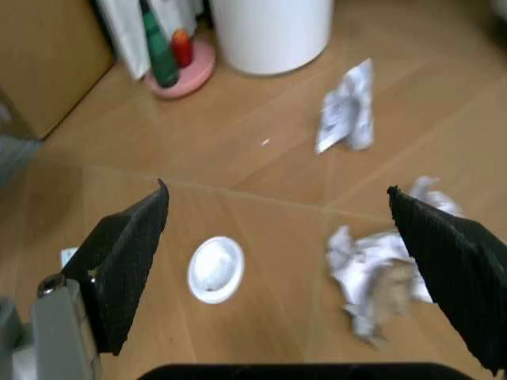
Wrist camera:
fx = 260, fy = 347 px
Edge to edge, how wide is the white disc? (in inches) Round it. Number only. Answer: 4
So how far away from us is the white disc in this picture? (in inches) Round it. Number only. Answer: 17
